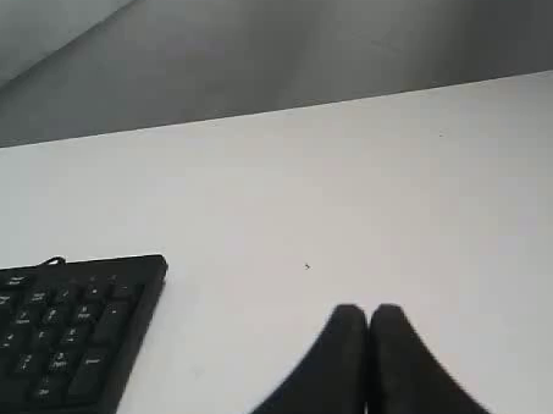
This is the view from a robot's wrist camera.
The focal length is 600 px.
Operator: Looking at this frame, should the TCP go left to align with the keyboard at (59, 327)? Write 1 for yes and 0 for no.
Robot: 1
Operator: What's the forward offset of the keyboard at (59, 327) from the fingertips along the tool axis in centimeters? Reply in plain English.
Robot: I'd say 19.9 cm.
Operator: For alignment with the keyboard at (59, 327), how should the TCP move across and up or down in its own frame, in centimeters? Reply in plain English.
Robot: Move 16.9 cm to the left and 10.6 cm down.
